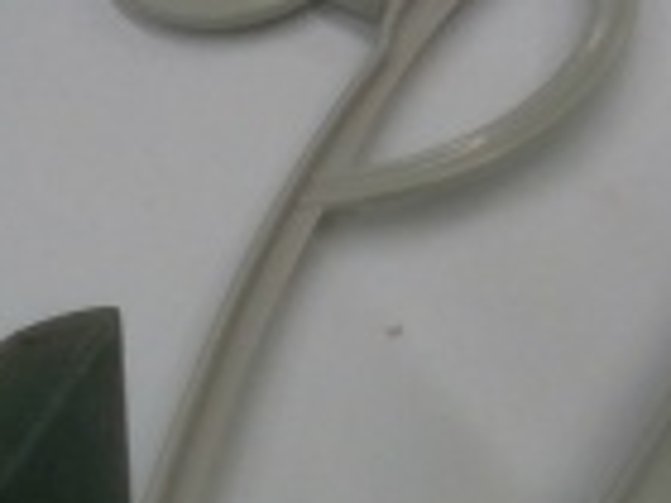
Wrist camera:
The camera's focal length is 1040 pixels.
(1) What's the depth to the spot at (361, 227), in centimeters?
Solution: 21.7 centimeters
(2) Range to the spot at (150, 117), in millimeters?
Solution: 238 millimeters
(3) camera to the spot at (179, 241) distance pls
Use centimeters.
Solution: 21.8 centimeters
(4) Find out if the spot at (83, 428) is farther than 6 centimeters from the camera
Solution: yes
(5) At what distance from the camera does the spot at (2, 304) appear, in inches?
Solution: 8.4 inches
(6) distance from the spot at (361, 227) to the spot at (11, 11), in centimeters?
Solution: 10.9 centimeters
